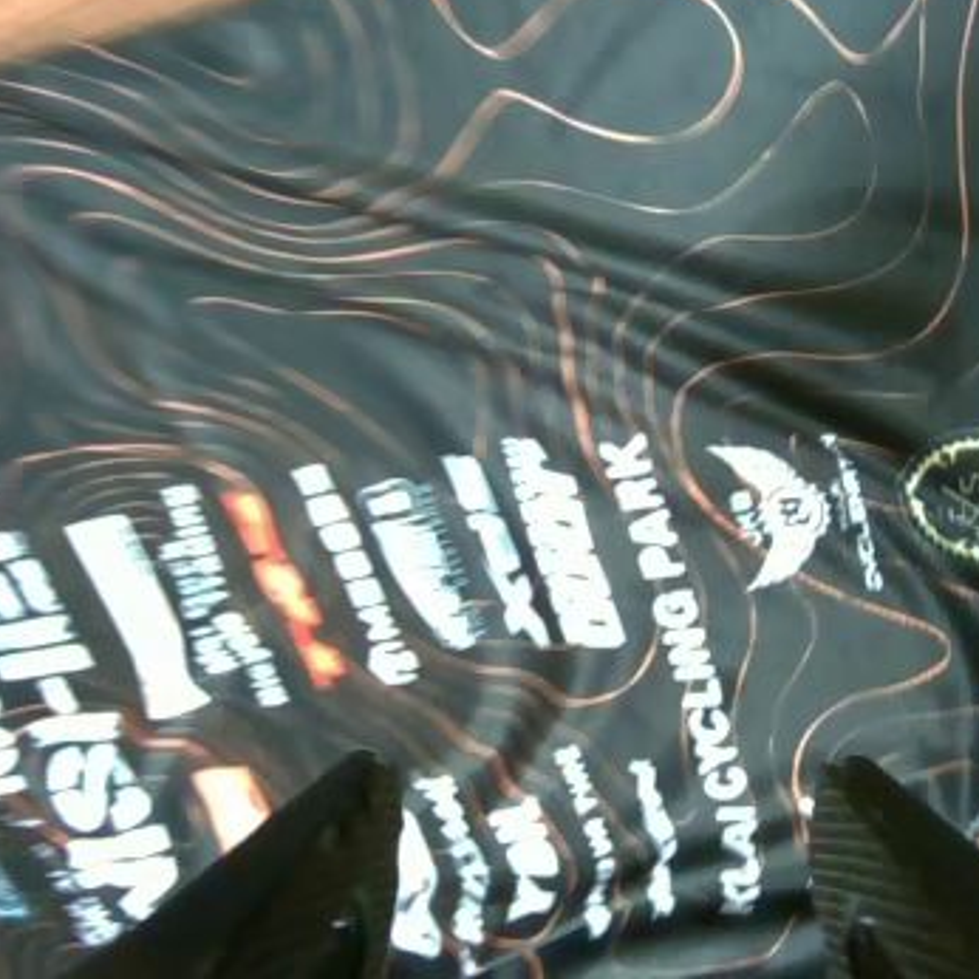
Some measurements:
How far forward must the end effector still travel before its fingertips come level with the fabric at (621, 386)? The forward distance from the fingertips along the gripper's axis to the fabric at (621, 386) is 7.2 in.
